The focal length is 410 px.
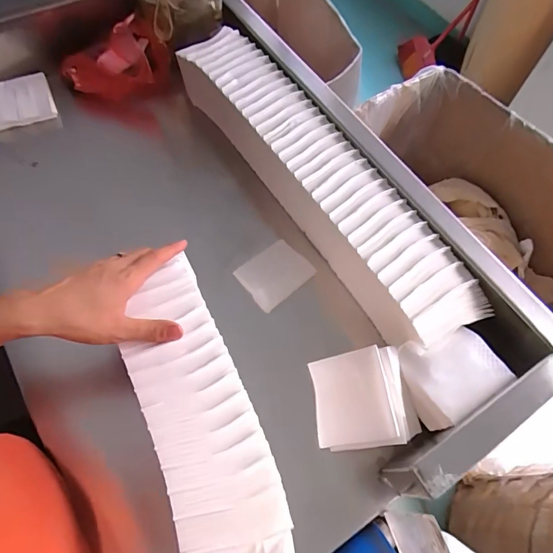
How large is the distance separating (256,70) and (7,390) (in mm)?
543

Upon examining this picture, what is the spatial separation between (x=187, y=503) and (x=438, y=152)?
3.155 feet

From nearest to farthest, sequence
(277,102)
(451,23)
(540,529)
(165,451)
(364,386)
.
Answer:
(165,451)
(364,386)
(277,102)
(540,529)
(451,23)

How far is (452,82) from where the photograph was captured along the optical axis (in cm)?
91.8

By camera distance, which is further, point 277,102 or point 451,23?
point 451,23

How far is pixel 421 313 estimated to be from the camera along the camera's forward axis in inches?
17.60

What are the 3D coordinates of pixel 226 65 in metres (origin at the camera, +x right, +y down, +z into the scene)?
(-0.076, -0.322, 0.620)

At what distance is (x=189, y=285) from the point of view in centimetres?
44.6

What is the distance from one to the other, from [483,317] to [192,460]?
1.121 ft

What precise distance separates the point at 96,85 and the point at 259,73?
286 mm

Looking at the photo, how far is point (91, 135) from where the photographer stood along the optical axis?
70.9 centimetres

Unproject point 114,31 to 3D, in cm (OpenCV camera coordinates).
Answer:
(-25.7, -38.7, 64.4)

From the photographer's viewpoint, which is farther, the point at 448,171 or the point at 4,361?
the point at 448,171

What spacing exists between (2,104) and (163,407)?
0.59 metres

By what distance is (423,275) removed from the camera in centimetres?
46.5

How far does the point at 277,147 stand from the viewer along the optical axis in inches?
21.53

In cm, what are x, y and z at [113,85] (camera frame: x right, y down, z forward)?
(-27.4, -32.0, 68.4)

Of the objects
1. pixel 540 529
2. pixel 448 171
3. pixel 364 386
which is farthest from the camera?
pixel 448 171

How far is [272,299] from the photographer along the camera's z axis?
548 mm

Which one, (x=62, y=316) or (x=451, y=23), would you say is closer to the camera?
(x=62, y=316)

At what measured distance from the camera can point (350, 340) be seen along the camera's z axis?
0.53 meters

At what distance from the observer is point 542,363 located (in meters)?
0.42

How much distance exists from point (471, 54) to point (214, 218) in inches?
72.49
